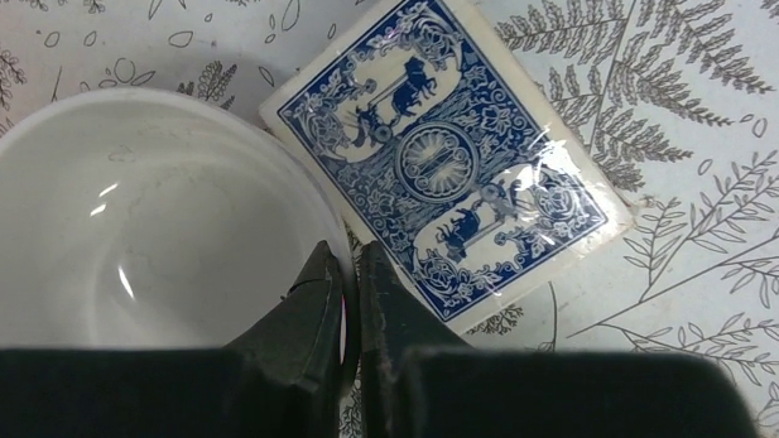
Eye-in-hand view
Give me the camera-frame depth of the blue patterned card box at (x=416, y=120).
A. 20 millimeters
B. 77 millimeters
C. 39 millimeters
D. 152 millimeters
D.
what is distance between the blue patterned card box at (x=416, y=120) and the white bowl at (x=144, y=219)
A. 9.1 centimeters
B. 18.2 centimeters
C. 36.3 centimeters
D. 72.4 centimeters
A.
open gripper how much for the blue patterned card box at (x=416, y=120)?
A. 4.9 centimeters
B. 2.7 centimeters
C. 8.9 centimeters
C.
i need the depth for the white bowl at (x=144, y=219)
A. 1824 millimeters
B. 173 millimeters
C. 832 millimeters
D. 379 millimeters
B.
